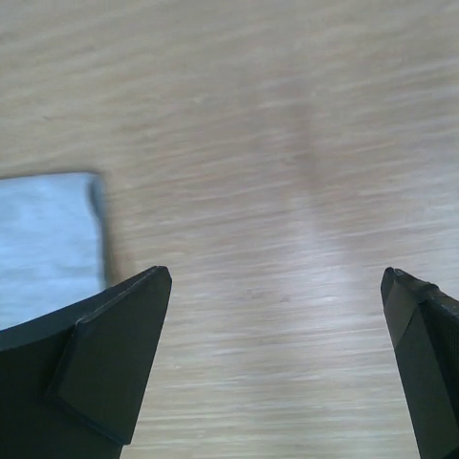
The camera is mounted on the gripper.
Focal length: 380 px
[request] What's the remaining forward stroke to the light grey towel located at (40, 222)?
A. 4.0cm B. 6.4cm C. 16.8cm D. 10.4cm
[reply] C
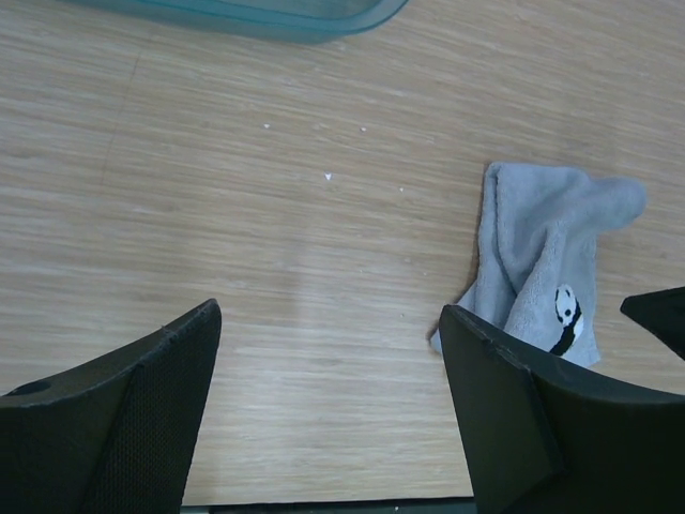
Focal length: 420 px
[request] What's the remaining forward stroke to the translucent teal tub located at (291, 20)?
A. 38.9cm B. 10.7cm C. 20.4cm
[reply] C
